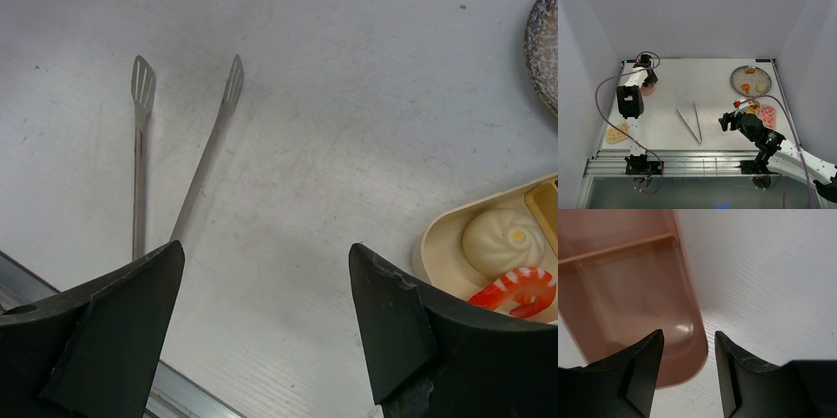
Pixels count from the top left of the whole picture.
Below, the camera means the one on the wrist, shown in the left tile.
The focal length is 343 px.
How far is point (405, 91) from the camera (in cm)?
36.0
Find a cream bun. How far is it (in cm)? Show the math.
Position in the image: (503, 240)
Edges: (494, 209), (511, 269)
Size in pixels = √((511 - 494)² + (269 - 209)²) = 62 px
Physical size ≈ 4.9 cm
Distance from the camera = focal length · physical size / size in pixels = 343 · 4.9 / 62 = 27.1 cm
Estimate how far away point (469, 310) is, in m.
0.079
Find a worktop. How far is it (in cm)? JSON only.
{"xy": [348, 130], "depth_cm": 35.5}
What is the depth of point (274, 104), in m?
0.377
